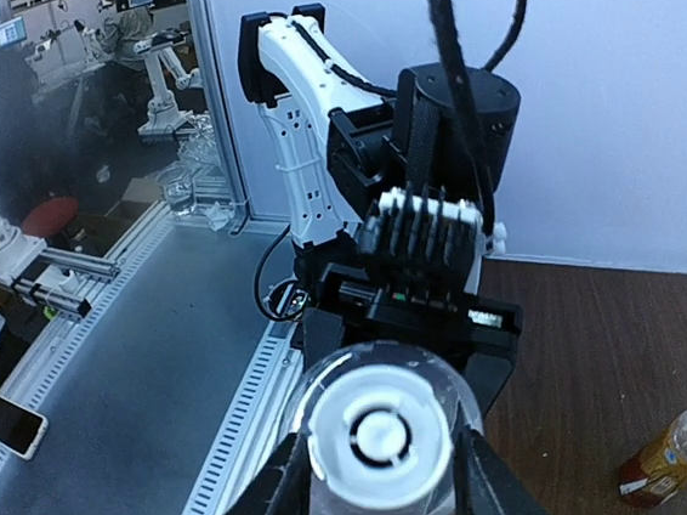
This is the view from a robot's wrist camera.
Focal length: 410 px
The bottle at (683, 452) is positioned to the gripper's right.
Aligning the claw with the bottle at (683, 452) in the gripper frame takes 297 millimeters to the right and 222 millimeters down.
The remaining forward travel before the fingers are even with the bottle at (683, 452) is 111 millimeters.
